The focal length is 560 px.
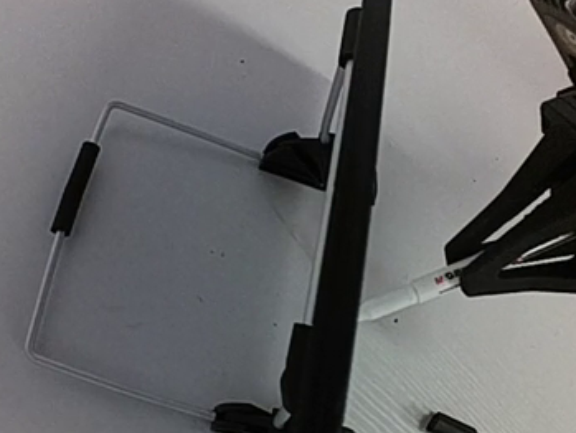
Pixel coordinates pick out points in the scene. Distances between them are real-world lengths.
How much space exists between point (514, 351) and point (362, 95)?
31.6cm

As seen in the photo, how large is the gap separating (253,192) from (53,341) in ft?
0.470

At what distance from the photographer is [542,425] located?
0.333m

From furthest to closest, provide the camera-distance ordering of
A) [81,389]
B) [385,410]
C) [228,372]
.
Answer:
[385,410] > [228,372] > [81,389]

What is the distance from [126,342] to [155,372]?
0.021 metres

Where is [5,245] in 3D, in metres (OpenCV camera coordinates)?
(-0.146, 0.012, 0.266)

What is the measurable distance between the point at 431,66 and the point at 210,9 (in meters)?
0.186

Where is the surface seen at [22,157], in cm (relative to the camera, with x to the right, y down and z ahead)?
(-14.8, -3.5, 29.1)

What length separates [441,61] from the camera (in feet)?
1.501

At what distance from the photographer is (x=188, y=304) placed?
28.8cm

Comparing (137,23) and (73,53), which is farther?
(137,23)

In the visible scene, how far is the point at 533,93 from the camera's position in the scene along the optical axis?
1.621ft

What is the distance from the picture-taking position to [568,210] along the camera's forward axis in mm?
200

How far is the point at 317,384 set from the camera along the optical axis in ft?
0.226

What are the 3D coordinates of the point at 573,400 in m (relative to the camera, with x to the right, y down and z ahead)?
(0.206, 0.128, 0.352)

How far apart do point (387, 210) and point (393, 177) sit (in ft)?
0.093

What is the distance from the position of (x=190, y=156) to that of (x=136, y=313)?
0.332ft

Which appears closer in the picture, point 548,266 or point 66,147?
point 548,266

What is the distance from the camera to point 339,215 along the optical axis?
0.077 m

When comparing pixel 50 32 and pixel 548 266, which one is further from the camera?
pixel 50 32

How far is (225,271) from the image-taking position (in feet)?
0.996

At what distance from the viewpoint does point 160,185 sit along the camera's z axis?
313 mm

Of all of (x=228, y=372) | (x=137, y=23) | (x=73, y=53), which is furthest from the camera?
(x=137, y=23)
